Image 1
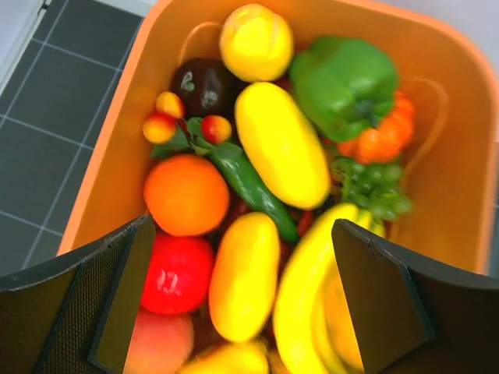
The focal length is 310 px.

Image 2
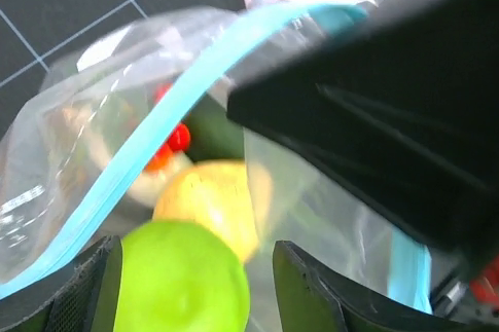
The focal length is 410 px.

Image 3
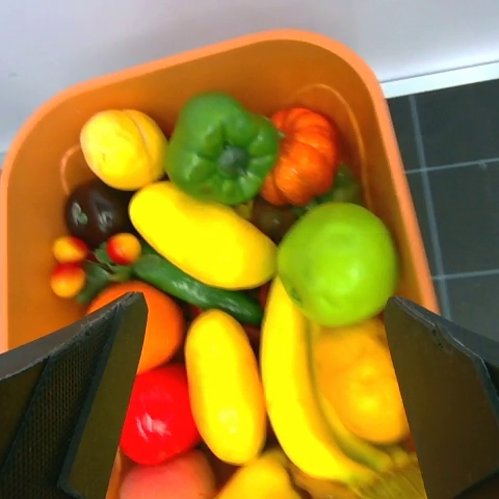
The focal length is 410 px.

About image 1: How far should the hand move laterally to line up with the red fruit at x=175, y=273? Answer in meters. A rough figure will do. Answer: My estimate is 0.06 m to the left.
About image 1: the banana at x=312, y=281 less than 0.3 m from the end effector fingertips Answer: yep
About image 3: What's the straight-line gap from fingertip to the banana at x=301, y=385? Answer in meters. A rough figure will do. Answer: 0.17 m from the fingertips.
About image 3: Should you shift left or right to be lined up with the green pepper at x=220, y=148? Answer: Left!
